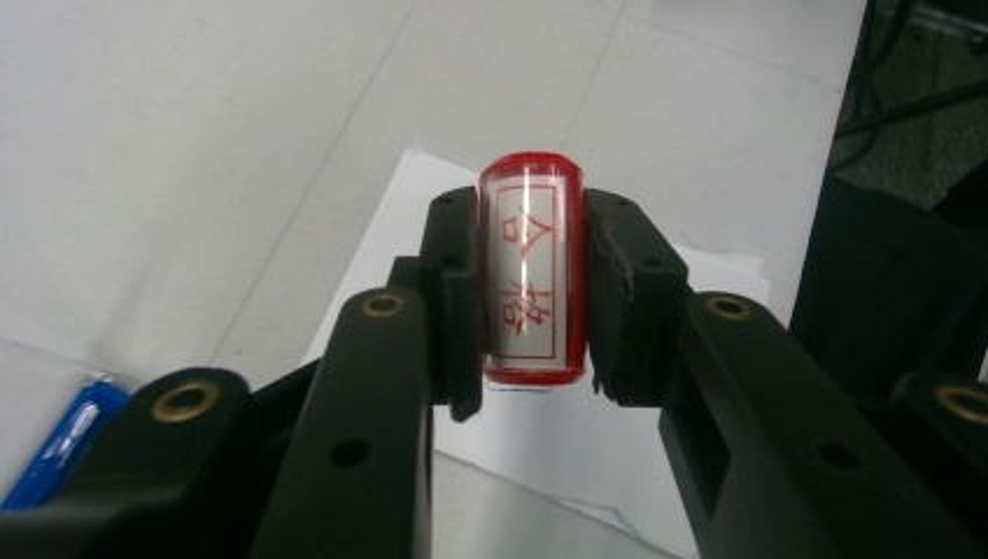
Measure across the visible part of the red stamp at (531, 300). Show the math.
Real size ≈ 4.6 cm
Endpoints: (531, 152), (531, 383)
Size in the image = 383 − 152 = 231 px
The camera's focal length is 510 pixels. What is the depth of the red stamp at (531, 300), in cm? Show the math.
Distance = focal length × real size ÷ size in the image = 510 × 4.6 ÷ 231 = 10.2 cm
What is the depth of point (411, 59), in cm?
23.0
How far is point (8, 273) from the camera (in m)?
0.199
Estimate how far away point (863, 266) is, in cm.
30.2
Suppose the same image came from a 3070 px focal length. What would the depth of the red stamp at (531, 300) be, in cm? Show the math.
Distance = focal length × real size ÷ size in the image = 3070 × 4.6 ÷ 231 = 61.1 cm
